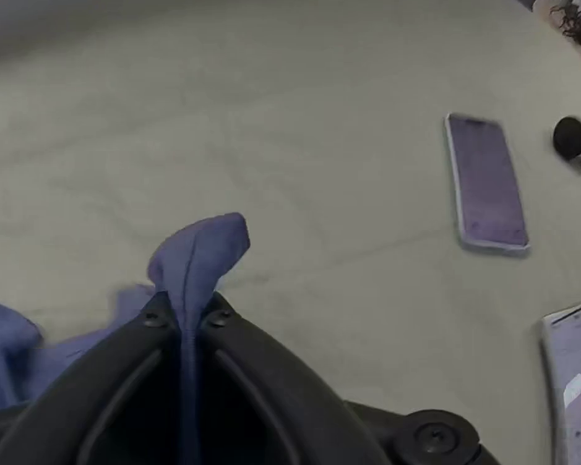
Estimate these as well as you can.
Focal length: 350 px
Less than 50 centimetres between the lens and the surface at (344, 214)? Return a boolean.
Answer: true
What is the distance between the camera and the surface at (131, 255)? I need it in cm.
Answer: 28.6 centimetres
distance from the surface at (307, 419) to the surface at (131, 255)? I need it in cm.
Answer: 26.1 centimetres
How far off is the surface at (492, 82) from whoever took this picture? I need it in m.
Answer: 0.410 metres
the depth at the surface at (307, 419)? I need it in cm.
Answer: 6.7 centimetres
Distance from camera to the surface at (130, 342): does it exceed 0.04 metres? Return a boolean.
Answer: true
